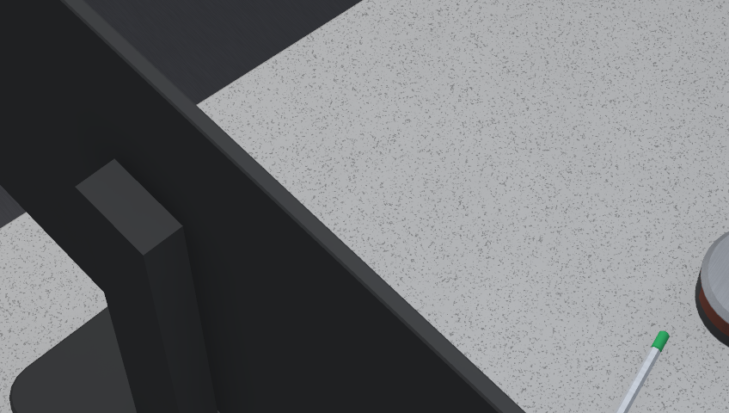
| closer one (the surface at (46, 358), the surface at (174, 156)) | the surface at (174, 156) |
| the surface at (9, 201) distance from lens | 211.5 cm |
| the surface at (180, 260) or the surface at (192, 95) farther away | the surface at (192, 95) |
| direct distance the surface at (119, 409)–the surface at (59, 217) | 13.6 cm |
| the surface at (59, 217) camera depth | 106.7 cm |
